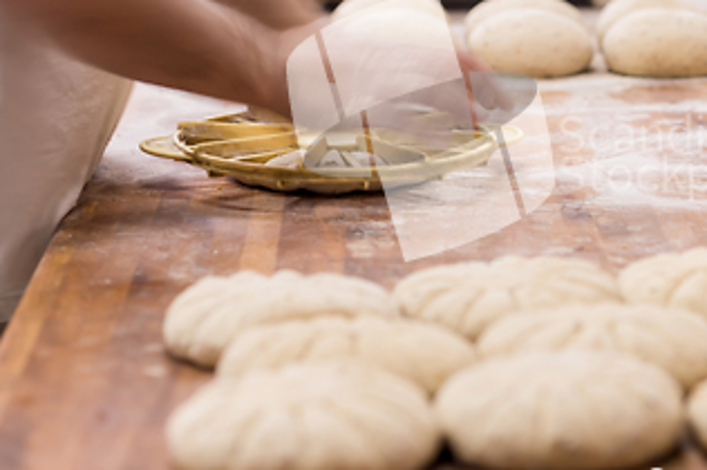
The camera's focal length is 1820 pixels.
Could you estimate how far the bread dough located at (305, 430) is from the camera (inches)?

29 inches

